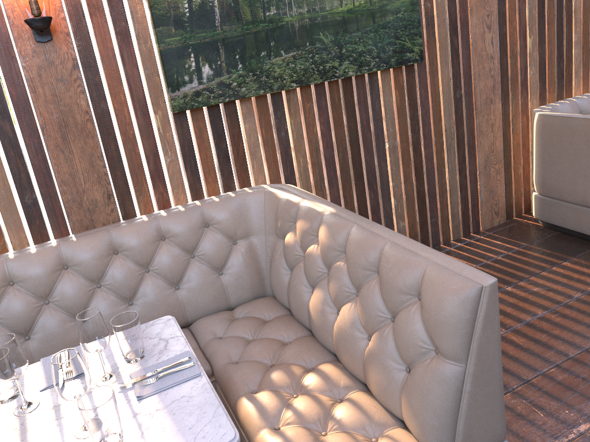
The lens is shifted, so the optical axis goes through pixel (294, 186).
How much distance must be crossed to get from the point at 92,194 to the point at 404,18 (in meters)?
2.10

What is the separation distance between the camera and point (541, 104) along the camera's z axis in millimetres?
3905

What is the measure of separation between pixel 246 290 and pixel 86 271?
812 mm

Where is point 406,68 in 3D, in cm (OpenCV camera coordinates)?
(73, -77, 332)

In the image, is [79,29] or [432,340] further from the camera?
[79,29]

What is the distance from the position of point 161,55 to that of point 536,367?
2364 millimetres

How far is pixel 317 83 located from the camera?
3.00 metres

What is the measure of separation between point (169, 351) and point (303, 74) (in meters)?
1.77

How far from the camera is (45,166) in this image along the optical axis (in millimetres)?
2529

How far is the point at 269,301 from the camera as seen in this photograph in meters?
2.73

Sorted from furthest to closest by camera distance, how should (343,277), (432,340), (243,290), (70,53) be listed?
(243,290)
(70,53)
(343,277)
(432,340)

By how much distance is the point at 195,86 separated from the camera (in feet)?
8.85

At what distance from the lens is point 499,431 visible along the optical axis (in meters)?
1.67

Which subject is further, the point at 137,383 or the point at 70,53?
the point at 70,53

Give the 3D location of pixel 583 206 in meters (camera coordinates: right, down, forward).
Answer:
(1.94, 0.13, 3.44)

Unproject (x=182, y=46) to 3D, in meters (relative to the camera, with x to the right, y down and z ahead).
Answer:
(-0.58, -0.72, 2.63)

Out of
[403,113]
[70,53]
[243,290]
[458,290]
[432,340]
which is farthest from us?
[403,113]

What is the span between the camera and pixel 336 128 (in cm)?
319

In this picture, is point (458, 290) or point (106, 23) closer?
point (458, 290)

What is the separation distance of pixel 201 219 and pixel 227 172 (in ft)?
1.17

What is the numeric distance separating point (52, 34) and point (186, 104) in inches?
27.6

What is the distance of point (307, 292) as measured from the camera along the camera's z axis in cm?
241

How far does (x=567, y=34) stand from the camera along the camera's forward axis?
388 cm
